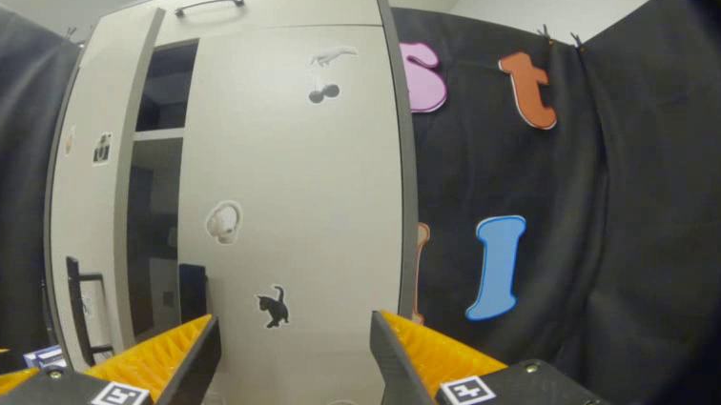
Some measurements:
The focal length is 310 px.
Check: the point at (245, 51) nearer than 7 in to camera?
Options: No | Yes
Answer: No
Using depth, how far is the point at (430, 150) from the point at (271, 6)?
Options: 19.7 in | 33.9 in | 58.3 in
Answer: 19.7 in
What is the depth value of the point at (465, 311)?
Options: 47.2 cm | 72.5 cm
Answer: 72.5 cm
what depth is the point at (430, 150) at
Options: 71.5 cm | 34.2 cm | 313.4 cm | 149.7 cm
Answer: 71.5 cm
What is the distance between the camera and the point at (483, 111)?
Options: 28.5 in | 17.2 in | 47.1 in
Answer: 28.5 in
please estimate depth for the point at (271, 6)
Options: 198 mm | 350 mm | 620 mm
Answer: 350 mm
